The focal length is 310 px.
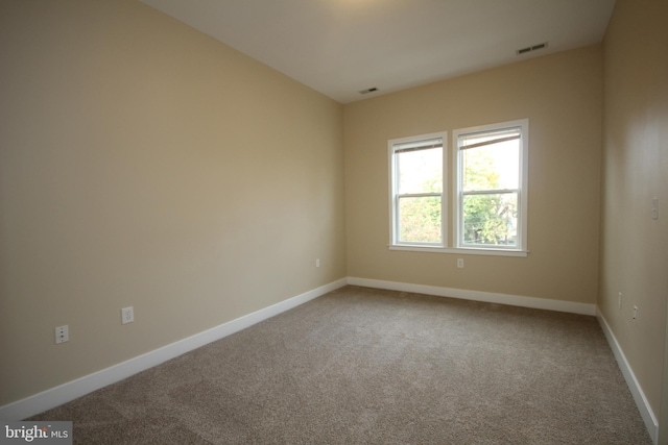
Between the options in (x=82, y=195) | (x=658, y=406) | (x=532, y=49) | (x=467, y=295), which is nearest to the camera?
(x=658, y=406)

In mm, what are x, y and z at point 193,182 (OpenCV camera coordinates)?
(-1245, -352, 2723)

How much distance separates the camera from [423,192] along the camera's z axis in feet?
14.0

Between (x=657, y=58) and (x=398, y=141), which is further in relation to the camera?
(x=398, y=141)

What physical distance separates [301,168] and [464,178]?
83.3 inches

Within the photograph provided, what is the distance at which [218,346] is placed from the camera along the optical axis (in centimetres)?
275

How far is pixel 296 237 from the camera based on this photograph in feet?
12.9

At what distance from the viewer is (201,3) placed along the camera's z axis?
7.87ft

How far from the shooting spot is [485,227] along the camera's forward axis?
3.86 m

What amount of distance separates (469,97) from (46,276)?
4.36 meters

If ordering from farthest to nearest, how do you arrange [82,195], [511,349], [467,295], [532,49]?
1. [467,295]
2. [532,49]
3. [511,349]
4. [82,195]

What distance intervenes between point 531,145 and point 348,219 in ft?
8.46

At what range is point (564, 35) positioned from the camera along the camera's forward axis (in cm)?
295

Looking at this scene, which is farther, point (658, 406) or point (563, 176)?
point (563, 176)

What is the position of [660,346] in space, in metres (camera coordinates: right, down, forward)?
(1.62, 0.62, 1.53)

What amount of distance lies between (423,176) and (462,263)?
1.27 metres

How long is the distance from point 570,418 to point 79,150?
3.39 meters

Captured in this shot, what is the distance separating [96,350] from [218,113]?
2163 mm

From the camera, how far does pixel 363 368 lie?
7.57ft

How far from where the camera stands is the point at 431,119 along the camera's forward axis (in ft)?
13.3

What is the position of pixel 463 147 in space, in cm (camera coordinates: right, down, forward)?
(166, -96, 391)

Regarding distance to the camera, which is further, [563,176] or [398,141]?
[398,141]

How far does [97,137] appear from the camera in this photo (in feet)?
6.92
